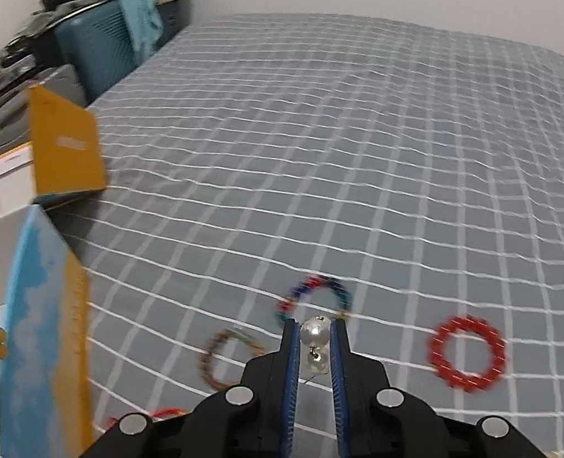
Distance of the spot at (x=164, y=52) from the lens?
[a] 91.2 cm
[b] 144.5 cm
[a] 91.2 cm
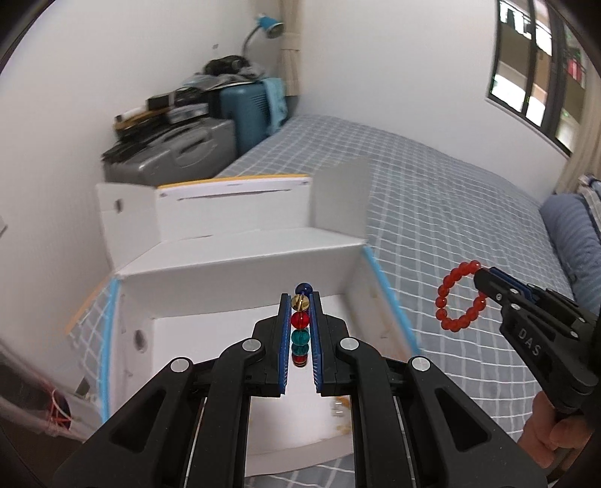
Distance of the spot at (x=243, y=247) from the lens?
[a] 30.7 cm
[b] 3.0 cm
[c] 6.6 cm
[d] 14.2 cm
[a] 30.7 cm
